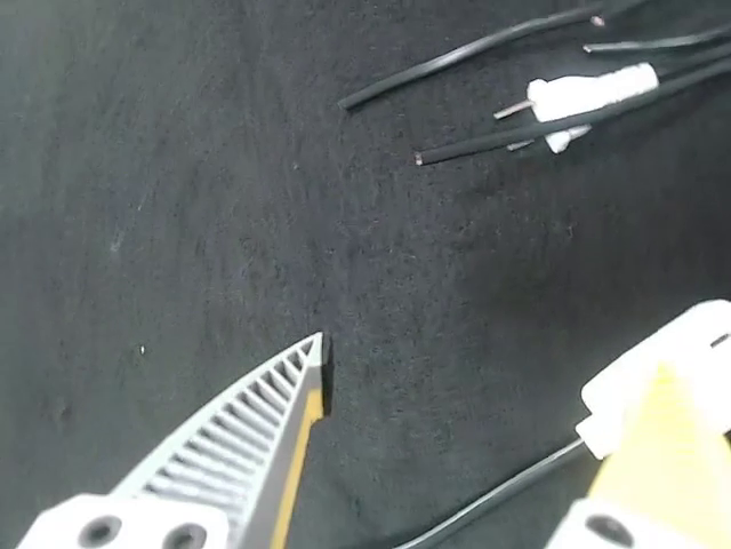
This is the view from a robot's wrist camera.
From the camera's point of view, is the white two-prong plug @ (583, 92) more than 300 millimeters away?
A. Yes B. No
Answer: B
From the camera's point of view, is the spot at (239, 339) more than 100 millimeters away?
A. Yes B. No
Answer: A
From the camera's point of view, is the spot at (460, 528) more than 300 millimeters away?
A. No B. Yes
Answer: A
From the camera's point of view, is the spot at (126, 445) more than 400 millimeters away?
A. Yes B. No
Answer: B
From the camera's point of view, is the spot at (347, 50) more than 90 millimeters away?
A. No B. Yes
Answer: B
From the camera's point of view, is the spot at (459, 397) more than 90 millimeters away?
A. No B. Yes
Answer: B
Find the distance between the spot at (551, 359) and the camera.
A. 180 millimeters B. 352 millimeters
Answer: A
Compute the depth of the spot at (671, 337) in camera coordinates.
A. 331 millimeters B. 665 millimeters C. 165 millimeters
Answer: C
